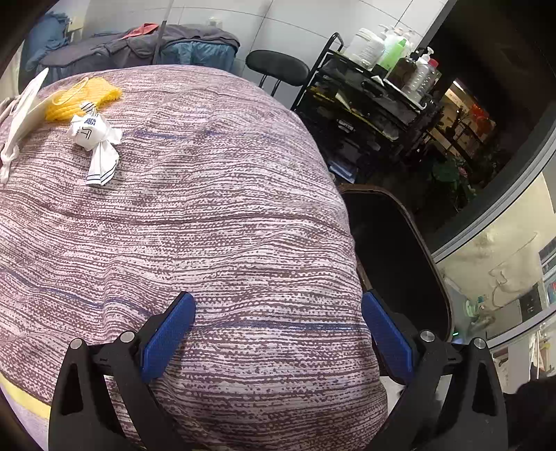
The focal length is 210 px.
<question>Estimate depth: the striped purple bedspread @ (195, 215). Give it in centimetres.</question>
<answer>14.6 centimetres</answer>
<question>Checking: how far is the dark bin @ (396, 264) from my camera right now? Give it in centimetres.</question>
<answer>37.3 centimetres</answer>
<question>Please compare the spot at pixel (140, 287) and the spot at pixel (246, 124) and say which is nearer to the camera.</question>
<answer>The spot at pixel (140, 287)</answer>
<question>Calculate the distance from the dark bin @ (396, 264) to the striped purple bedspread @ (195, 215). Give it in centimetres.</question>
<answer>37.8 centimetres</answer>
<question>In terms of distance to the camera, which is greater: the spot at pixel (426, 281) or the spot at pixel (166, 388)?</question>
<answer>The spot at pixel (426, 281)</answer>
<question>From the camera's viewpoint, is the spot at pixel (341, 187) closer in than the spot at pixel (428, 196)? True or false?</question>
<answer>True</answer>
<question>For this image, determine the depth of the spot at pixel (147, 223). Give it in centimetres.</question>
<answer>14.3 centimetres</answer>
